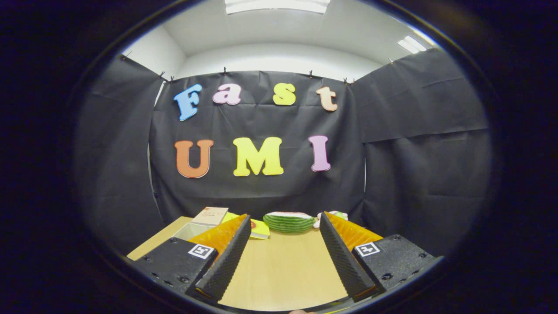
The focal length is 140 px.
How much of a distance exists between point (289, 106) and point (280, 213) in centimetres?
89.0

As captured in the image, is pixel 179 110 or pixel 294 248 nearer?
pixel 294 248

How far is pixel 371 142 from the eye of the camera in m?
0.924

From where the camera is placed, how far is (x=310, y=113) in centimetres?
104.5

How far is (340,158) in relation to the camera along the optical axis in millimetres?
1025

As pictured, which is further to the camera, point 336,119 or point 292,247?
point 336,119

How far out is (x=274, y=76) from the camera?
3.429 feet

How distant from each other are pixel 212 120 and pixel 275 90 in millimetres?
577

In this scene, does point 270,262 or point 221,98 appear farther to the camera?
point 221,98

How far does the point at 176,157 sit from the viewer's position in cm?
87.6

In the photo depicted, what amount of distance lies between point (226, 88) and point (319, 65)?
96.0 cm

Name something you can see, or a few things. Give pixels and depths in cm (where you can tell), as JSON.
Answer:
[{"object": "green striped shoe", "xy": [289, 223], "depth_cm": 63.7}, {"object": "tan lid", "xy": [211, 216], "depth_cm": 65.7}, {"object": "light wooden table", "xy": [283, 274]}, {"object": "clear storage box", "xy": [188, 230]}]

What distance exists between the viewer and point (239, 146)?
96.6 cm

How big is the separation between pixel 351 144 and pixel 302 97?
59.9 cm

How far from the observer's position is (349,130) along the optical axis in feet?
3.391

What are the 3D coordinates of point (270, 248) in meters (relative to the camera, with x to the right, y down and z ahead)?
(-0.058, 0.494, 0.537)

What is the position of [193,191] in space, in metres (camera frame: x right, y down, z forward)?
(-0.660, 0.277, 0.853)

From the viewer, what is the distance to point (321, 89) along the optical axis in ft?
3.485
